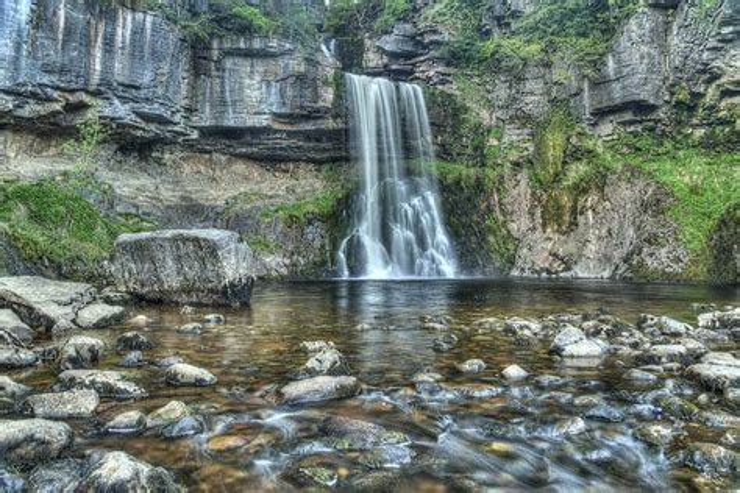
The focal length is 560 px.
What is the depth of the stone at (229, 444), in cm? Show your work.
Edge pixels: (206, 445), (248, 441)
Physical size: about 35.8 cm
Apparent size = sqrt((248 - 206)^2 + (445 - 441)^2) = 42 px
Distance from the camera = focal length * physical size / apparent size = 560 * 35.8 / 42 = 477.3 cm
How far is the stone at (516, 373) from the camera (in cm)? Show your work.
Edge pixels: (500, 372), (528, 372)
Physical size: about 34.5 cm
Apparent size = 528 - 500 = 28 px
Distance from the camera = focal length * physical size / apparent size = 560 * 34.5 / 28 = 690.0 cm
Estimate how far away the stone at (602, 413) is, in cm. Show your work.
Edge pixels: (585, 410), (624, 417)
Physical size: about 38.3 cm
Apparent size = sqrt((624 - 585)^2 + (417 - 410)^2) = 40 px
Distance from the camera = focal length * physical size / apparent size = 560 * 38.3 / 40 = 536.2 cm
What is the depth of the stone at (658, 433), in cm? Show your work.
Edge pixels: (635, 434), (675, 434)
Physical size: about 35.0 cm
Apparent size = 675 - 635 = 40 px
Distance from the camera = focal length * physical size / apparent size = 560 * 35.0 / 40 = 490.0 cm
